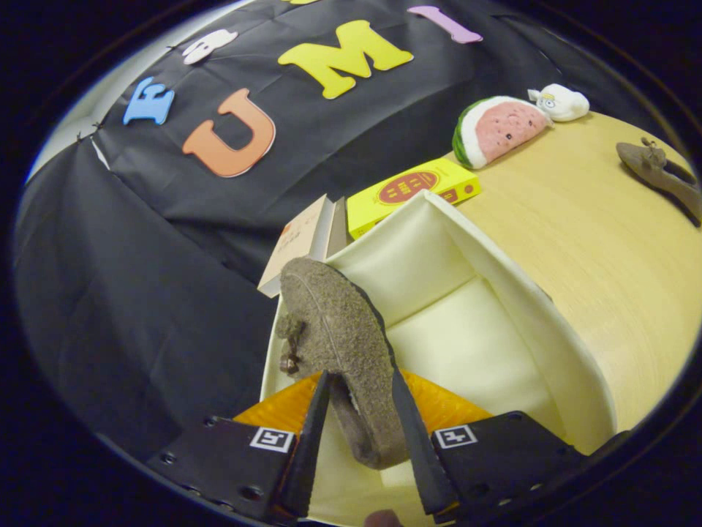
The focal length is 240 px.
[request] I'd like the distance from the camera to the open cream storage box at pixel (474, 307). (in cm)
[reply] 25.2
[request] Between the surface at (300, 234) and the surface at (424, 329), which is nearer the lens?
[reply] surface at (424, 329)
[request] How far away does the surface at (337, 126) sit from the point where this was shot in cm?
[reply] 62.1
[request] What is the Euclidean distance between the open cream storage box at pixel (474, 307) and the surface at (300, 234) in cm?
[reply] 38.8
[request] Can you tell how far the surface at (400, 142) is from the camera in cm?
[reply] 65.6
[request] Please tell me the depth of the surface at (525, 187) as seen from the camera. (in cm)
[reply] 32.5
